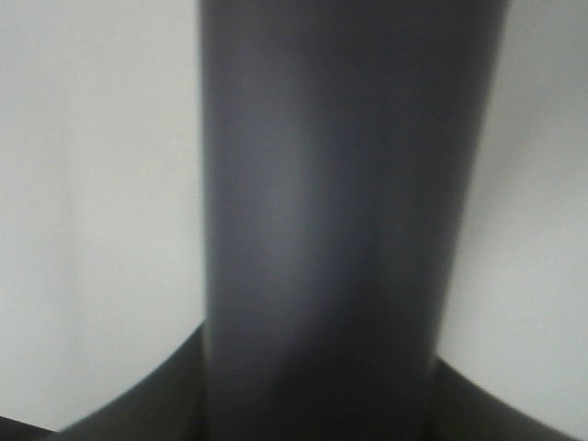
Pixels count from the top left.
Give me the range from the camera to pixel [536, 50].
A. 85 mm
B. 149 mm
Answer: B. 149 mm
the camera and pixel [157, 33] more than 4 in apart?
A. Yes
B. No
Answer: A. Yes
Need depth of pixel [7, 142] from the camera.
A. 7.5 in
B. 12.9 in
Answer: A. 7.5 in
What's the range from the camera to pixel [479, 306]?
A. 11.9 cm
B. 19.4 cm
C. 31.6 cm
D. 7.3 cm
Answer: B. 19.4 cm
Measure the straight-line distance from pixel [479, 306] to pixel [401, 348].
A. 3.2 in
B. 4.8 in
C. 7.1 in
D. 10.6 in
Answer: B. 4.8 in
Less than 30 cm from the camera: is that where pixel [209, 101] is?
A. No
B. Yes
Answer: B. Yes
